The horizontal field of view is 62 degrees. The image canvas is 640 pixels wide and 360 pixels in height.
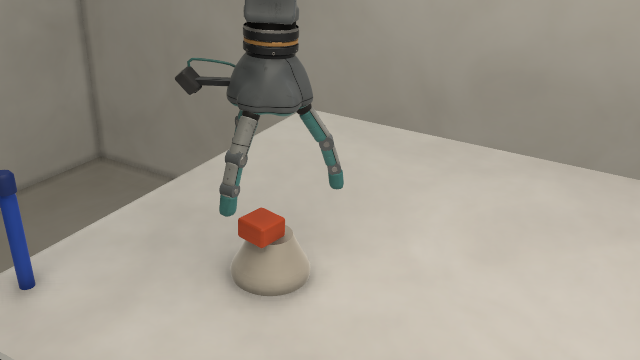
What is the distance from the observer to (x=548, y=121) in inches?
66.32

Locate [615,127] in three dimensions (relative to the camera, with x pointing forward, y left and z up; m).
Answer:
(1.604, -0.890, 0.158)

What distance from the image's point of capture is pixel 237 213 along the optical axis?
0.846m

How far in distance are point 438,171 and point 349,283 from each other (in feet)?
1.371

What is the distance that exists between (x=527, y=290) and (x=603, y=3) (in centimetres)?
115.0

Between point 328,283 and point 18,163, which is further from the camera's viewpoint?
point 18,163

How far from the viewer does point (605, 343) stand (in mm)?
621

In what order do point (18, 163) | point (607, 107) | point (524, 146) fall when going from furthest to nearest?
point (18, 163) → point (524, 146) → point (607, 107)

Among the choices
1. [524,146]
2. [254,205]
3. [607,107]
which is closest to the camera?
[254,205]

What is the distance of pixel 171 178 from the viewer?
2.550 meters

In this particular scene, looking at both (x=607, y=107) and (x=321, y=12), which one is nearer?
(x=607, y=107)

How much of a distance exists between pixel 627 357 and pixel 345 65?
148.5 cm

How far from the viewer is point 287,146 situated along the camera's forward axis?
110.8 cm

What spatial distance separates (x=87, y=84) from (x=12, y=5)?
499 mm

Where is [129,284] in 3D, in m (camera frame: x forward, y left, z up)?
(0.670, 0.240, -0.131)

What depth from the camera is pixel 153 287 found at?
667 mm

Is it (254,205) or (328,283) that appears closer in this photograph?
(328,283)

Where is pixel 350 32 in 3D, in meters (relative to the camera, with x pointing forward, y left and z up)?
(1.874, -0.107, 0.519)

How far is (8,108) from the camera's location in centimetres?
222.1

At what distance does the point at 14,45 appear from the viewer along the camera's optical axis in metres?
2.178

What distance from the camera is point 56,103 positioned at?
7.949 feet

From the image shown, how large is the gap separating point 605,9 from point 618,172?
0.494 m

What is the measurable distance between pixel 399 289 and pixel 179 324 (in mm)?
278
